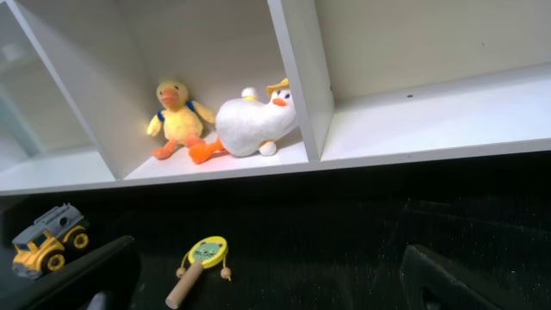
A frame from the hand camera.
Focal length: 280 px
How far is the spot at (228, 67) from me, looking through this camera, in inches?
18.5
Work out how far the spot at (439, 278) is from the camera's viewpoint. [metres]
0.078
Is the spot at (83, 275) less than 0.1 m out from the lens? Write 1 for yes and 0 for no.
1
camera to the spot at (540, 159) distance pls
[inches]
13.5
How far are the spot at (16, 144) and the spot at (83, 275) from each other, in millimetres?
919
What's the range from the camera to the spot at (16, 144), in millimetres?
736
